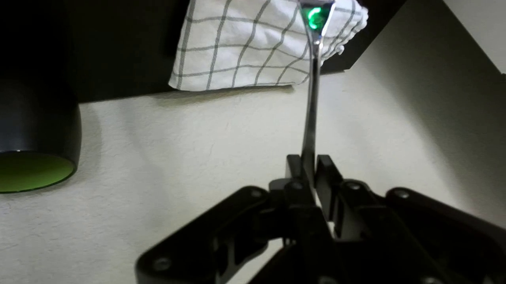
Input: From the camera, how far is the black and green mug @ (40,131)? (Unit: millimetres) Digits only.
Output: 240
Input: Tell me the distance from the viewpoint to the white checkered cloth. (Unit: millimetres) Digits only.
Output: 330
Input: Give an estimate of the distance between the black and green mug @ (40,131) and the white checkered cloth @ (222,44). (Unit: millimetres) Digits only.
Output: 196
